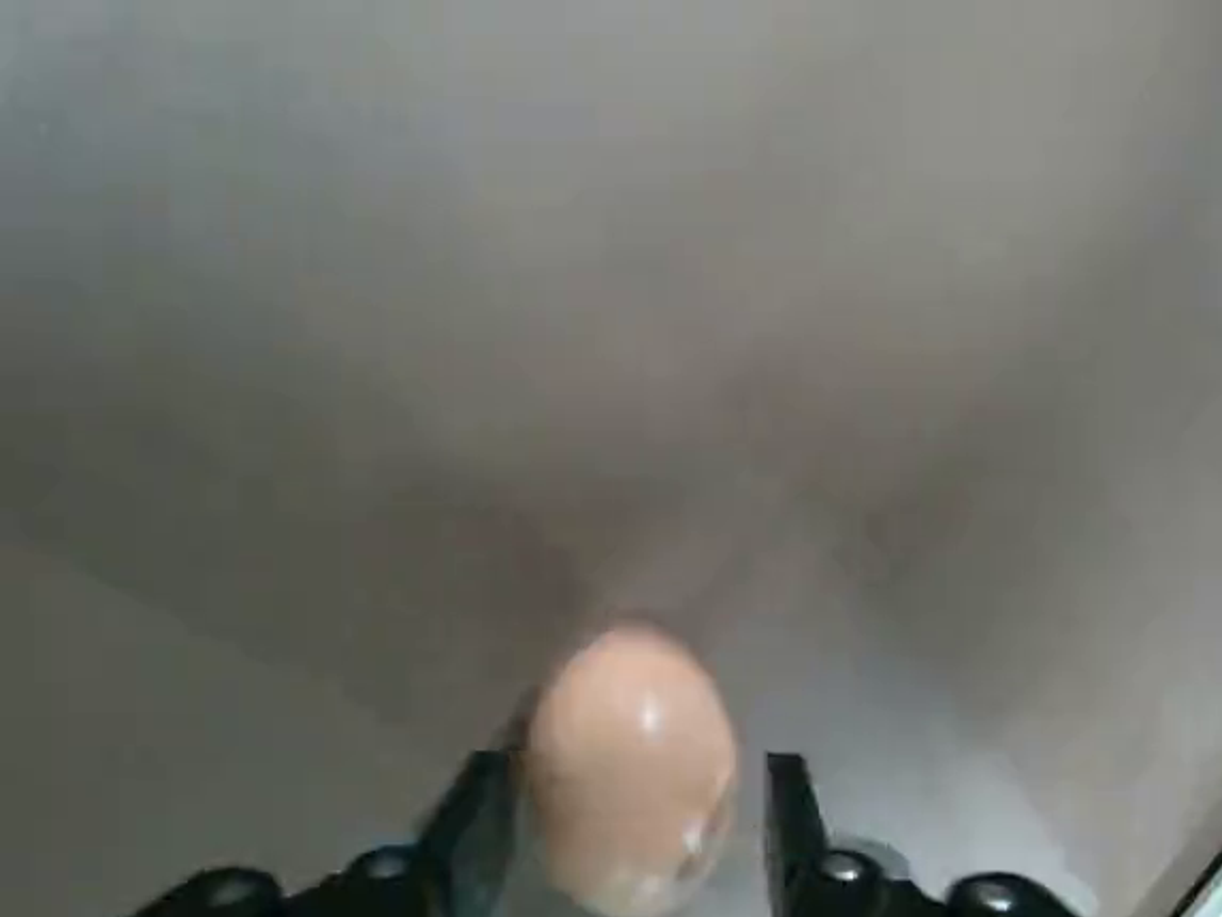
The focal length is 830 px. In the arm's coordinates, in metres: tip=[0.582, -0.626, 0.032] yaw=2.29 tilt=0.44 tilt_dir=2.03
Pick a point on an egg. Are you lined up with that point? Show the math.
Egg: at (632, 758)
Spot straight below the gripper: (642, 791)
Offset right in the picture ≈ -0.006 m
Offset up in the picture ≈ 0.014 m
Picture right, in the arm's axes = (cos(yaw), sin(yaw)) = (cos(2.29), sin(2.29)) = (-0.659, 0.752)
Picture up, in the arm's axes = (-sin(yaw), cos(yaw)) = (-0.752, -0.659)
Move = offset right · picture right + offset up · picture up = -0.006 · (-0.659, 0.752) + 0.014 · (-0.752, -0.659) = (-0.007, -0.014) m
Goal = tip + move = (0.582, -0.626) + (-0.007, -0.014) = (0.575, -0.640) m
Distance to move = √((-0.007)² + (-0.014)²) = 0.016 m
Lined up (within 0.02 m)? 0.016 < 0.02, so yes
